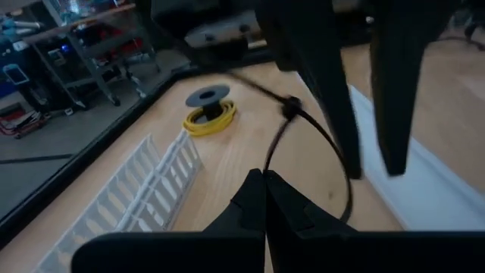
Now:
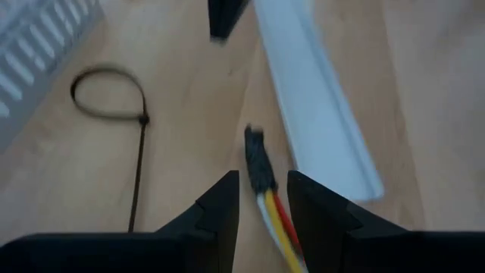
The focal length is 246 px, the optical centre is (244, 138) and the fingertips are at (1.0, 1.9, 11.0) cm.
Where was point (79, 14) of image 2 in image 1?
[186, 169]
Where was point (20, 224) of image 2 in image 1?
out of view
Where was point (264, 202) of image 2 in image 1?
out of view
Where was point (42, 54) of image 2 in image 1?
[160, 210]
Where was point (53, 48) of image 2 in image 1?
[169, 203]
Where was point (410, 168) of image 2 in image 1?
out of view
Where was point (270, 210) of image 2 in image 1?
out of view
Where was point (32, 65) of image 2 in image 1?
[154, 223]
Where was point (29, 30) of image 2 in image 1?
[154, 194]
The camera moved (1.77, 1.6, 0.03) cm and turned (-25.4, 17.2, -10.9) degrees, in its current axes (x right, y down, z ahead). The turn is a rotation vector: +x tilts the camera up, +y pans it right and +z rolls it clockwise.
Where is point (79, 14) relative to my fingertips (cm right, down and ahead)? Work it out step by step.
In image 1: (186, 169)
Lens distortion: small, but the parallax is too slight for a reliable depth
Depth ≈ 20.8 cm
Right of the camera ≈ -14.1 cm
Down from the camera ≈ -10.7 cm
From the fingertips = (right, down, depth) − fingertips = (-14.1, -10.7, 20.8) − (1.0, 1.9, 11.0) = (-15.1, -12.6, 9.8) cm
If I closed now, would that point be between the fingertips? no
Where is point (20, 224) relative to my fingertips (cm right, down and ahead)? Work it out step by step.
In image 1: out of view, so can't triangulate
Depth ≈ 13.9 cm
Right of the camera = (x − centre x) × depth / focal length = (20 − 244) × 13.9 / 246 = -12.7 cm
Down from the camera = (y − centre y) × depth / focal length = (224 − 138) × 13.9 / 246 = 4.9 cm
From the fingertips = (right, down, depth) − fingertips = (-12.7, 4.9, 13.9) − (1.0, 1.9, 11.0) = (-13.7, 3.0, 2.9) cm
If I closed now, would that point be between the fingertips? no
